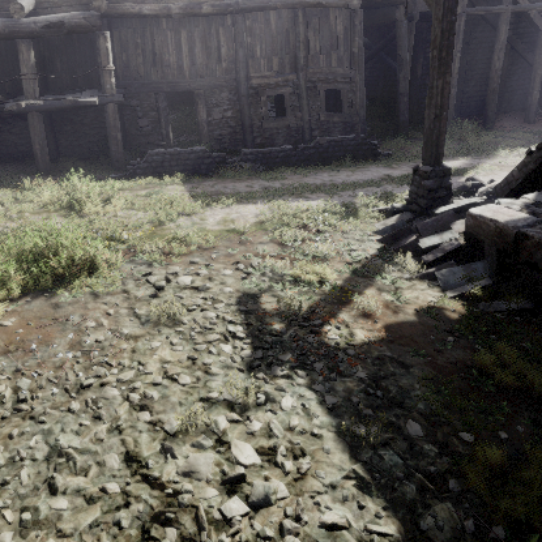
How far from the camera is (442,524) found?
3.40m

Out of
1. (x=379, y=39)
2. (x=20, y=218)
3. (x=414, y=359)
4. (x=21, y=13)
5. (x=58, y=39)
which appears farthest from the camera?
(x=379, y=39)

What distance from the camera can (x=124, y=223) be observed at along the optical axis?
8400 millimetres

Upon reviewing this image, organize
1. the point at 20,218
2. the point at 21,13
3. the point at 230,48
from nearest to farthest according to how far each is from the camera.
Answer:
1. the point at 20,218
2. the point at 21,13
3. the point at 230,48

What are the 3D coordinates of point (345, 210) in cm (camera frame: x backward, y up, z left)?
(-948, 137, -161)

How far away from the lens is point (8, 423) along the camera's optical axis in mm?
3813

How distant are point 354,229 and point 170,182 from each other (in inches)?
223

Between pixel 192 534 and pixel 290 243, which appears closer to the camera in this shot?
pixel 192 534

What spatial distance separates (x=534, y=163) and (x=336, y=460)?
7496mm

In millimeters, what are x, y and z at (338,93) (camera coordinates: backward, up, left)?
(-17100, 7330, -2731)

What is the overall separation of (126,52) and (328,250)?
11.3 metres

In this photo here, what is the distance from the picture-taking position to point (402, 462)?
3879mm

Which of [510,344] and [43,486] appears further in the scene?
[510,344]

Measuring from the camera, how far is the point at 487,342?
213 inches

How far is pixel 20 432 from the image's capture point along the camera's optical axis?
3739 mm

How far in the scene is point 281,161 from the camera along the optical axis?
13.7m

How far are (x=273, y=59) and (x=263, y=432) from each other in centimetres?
1502

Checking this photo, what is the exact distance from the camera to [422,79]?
20696 millimetres

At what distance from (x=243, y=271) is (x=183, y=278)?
1.00m

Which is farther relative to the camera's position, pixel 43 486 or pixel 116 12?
pixel 116 12

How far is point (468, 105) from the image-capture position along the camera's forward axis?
22.3 m

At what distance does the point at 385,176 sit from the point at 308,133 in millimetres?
5740

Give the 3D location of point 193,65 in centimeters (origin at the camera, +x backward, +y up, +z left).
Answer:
(-1469, 760, 285)
